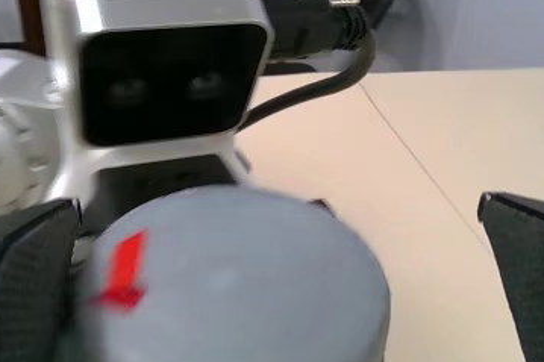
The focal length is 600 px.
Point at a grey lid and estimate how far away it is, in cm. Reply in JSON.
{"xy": [261, 314], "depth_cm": 7.8}
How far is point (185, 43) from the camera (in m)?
0.124
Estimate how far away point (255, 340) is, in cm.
7.4
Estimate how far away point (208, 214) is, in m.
0.098
